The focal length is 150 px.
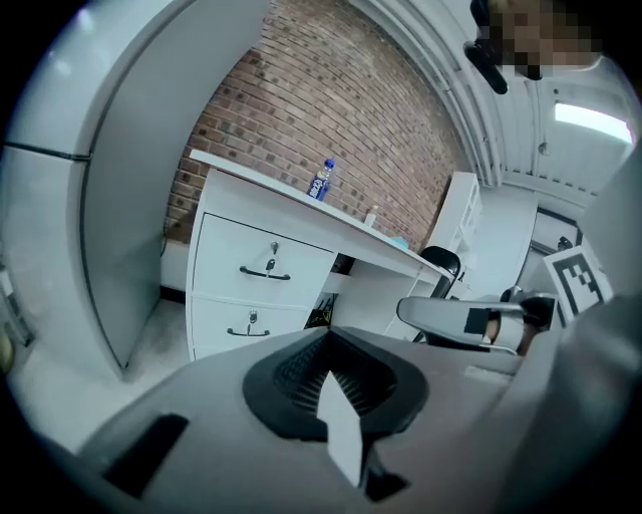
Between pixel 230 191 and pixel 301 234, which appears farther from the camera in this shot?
pixel 301 234

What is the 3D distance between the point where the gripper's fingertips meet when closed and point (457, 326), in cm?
9.1

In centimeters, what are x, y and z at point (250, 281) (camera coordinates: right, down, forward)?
(-16.8, 5.7, 31.4)

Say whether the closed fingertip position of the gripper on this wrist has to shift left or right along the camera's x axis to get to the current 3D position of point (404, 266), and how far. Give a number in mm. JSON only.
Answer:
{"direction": "right", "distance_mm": 317}

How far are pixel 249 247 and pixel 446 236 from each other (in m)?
1.751

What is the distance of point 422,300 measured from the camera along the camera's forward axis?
4.42 inches

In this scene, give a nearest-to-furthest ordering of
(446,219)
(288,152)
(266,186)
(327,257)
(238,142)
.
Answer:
(266,186) < (327,257) < (238,142) < (288,152) < (446,219)

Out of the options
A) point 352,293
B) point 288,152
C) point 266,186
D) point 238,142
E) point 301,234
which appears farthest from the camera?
point 352,293

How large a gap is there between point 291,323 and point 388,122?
1361mm

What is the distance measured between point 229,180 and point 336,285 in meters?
0.888

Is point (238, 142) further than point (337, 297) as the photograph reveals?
No

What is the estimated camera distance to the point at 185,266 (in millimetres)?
629

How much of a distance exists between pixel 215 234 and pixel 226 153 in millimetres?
613

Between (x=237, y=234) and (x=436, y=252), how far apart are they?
1.672 metres

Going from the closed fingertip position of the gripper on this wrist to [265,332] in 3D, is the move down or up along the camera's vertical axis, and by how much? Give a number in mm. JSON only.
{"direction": "down", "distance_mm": 163}

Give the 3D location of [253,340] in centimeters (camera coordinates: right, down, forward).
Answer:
(-20.8, 24.4, 37.7)

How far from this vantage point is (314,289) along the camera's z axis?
40.3 centimetres

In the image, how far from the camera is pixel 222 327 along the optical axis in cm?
32.2

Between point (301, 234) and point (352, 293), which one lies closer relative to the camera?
point (301, 234)

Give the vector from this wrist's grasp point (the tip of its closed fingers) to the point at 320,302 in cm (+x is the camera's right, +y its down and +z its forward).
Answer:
(-4.5, 27.1, 91.3)

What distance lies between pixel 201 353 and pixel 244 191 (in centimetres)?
45.5

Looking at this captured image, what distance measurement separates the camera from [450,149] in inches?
49.86

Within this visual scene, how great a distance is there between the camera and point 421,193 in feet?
4.135

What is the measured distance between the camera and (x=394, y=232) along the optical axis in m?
1.271

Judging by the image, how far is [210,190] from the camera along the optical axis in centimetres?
21.4

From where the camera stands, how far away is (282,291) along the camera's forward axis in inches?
14.18

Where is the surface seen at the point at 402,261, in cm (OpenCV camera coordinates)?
(30.4, 2.3, 56.3)
